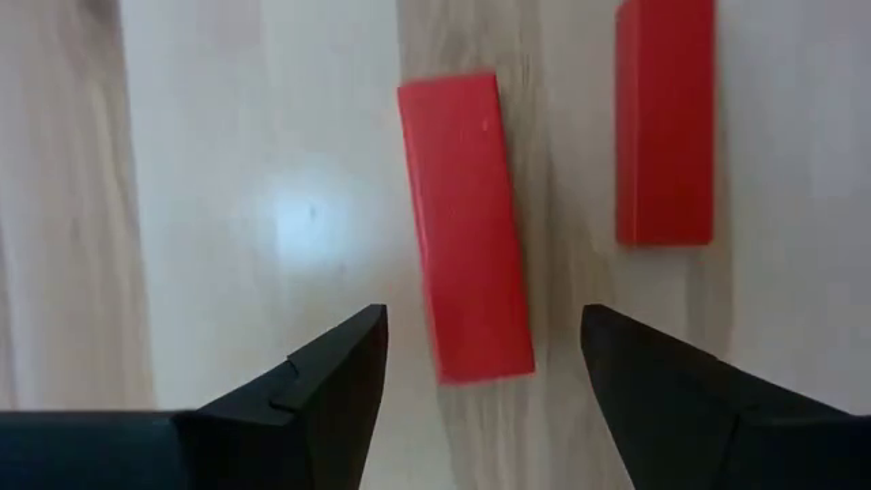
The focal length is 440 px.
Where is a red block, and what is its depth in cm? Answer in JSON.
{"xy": [463, 225], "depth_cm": 12.4}
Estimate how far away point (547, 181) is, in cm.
14.6
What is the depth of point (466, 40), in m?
0.14
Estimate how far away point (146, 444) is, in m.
0.04
